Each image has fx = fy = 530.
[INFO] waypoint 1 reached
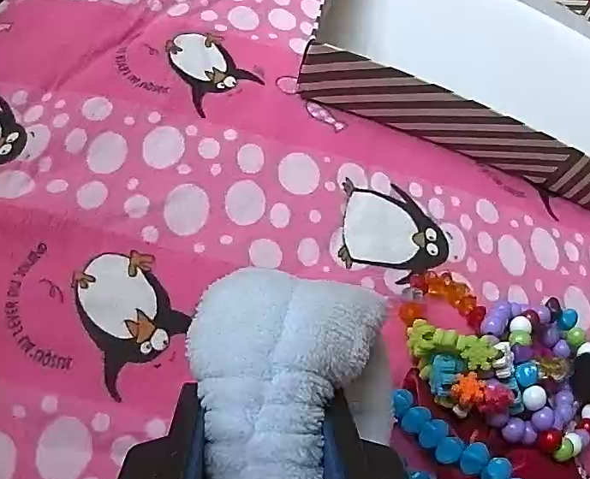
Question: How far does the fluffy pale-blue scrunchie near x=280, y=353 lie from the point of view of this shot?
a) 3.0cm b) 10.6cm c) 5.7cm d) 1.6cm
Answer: b) 10.6cm

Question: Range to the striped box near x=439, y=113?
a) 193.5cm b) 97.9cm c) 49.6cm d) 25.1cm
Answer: d) 25.1cm

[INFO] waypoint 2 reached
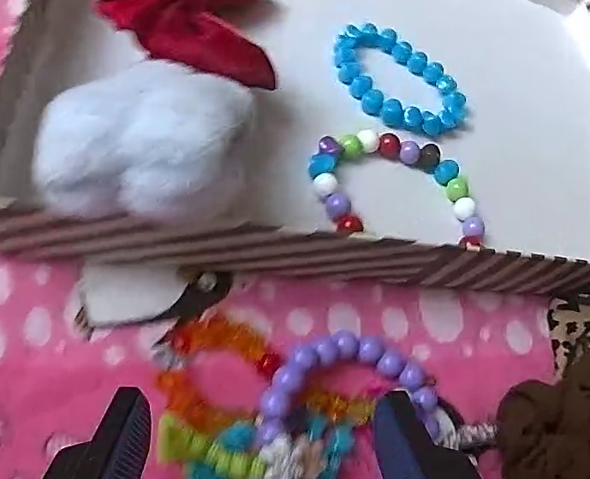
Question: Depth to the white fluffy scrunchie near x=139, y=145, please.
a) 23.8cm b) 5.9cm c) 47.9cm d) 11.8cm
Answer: d) 11.8cm

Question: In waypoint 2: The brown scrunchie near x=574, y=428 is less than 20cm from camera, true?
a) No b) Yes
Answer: b) Yes

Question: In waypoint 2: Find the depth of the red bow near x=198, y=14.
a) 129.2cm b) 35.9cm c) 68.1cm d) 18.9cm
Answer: d) 18.9cm

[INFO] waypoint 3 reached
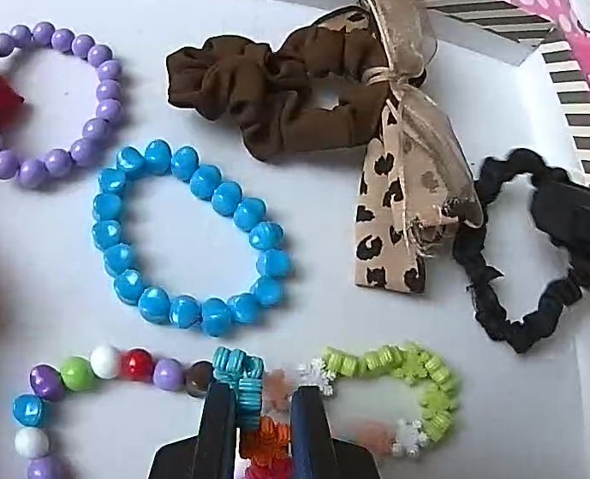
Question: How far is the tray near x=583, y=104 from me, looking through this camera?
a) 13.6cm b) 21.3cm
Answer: b) 21.3cm

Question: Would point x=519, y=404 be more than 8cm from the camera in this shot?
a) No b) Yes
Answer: b) Yes

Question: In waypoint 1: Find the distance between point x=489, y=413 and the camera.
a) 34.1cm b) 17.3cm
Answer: b) 17.3cm

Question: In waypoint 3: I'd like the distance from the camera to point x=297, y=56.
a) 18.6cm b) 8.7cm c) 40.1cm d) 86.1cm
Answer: a) 18.6cm

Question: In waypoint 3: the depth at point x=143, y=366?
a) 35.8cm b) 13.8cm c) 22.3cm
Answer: b) 13.8cm

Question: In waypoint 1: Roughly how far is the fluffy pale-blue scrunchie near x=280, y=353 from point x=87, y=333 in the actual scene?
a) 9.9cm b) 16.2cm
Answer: a) 9.9cm

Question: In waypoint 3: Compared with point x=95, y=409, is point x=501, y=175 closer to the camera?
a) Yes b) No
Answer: b) No

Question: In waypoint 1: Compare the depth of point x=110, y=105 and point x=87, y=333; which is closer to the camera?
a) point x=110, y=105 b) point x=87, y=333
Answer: b) point x=87, y=333

